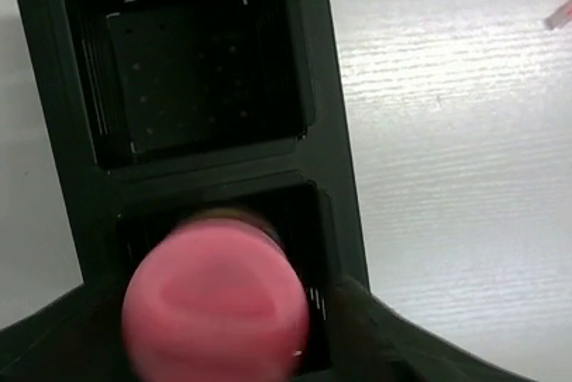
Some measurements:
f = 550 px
**Question:** Would a straight-line move of 0.04m from the gripper's fingertips be too short to reach the pink-capped beige bottle?
**Answer:** No.

**Question:** To get to the pink-capped beige bottle in this view, which way must the black organiser at pixel (326,148) slide, left or right?
**Answer:** Left.

**Question:** Does the pink-capped beige bottle need to move down or up in the image so that it reaches the black organiser at pixel (326,148)?
**Answer:** Up.

**Question:** Seen from the camera, does the black organiser at pixel (326,148) appear closer or farther than the pink-capped beige bottle?
**Answer:** Farther.

